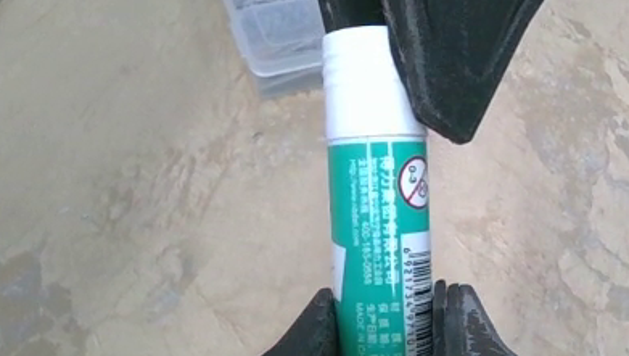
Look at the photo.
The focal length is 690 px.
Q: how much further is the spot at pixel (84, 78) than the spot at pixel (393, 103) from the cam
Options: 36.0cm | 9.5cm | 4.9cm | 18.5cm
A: 36.0cm
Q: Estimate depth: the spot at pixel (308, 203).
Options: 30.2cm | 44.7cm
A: 44.7cm
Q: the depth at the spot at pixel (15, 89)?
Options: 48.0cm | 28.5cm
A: 48.0cm
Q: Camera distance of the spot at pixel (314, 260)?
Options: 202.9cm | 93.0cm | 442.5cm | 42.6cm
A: 42.6cm
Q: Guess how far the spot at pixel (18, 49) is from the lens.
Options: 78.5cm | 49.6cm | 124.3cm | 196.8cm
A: 49.6cm
